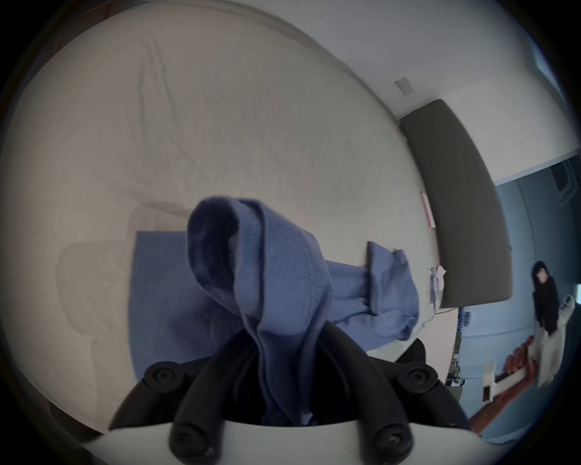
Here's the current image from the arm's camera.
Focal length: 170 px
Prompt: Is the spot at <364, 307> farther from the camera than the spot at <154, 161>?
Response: Yes

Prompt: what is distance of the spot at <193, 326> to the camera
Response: Approximately 10.7 centimetres

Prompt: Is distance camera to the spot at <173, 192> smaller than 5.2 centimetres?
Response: No

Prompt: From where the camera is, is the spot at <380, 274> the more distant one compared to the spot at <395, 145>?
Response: No

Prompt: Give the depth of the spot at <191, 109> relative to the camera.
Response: Approximately 14.8 centimetres

